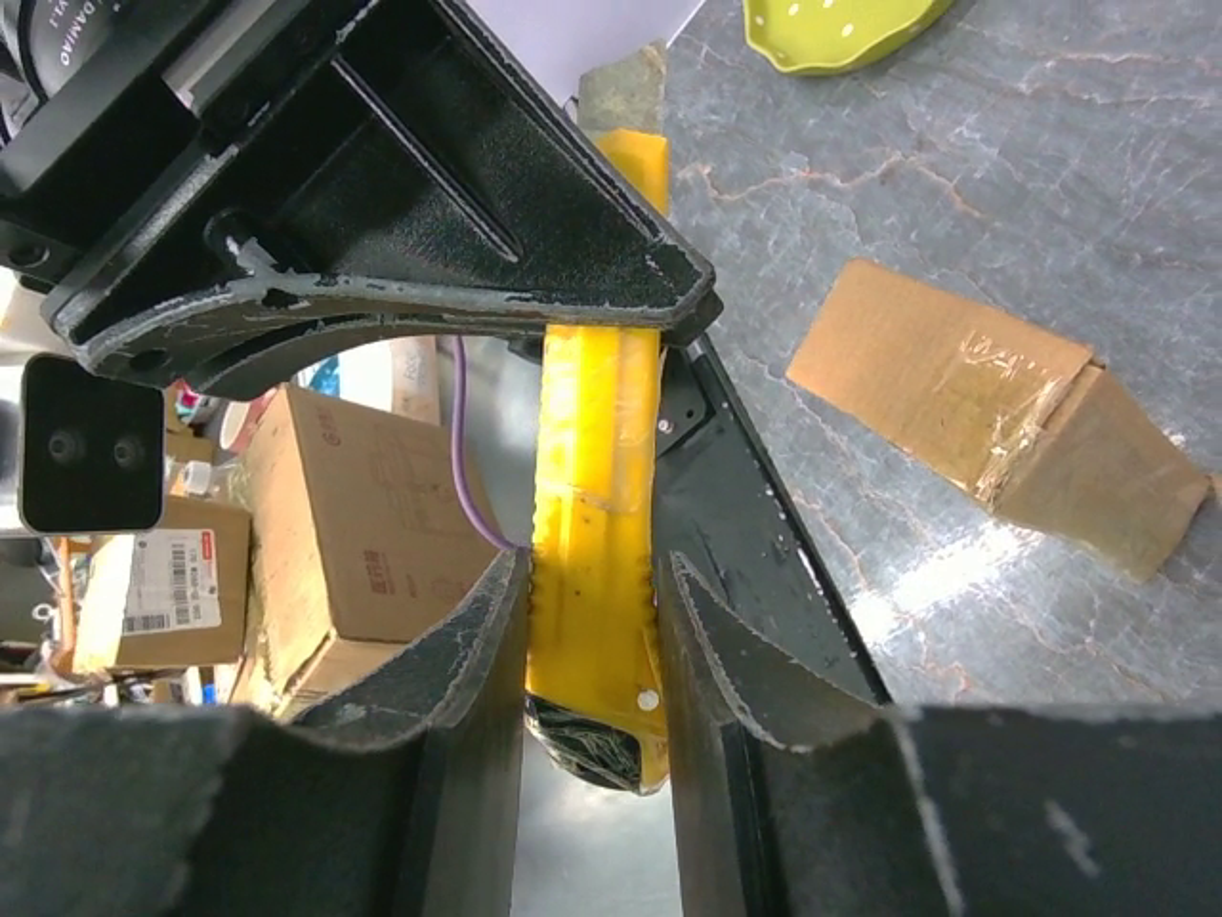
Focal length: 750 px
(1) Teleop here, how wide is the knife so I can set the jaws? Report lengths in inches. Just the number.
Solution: 0.9
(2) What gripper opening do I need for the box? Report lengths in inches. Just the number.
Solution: 2.0
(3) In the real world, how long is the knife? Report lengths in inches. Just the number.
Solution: 3.3
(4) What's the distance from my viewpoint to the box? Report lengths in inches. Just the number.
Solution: 8.8
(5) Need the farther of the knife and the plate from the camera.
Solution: plate
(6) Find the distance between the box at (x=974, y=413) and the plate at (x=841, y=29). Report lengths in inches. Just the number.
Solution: 16.0
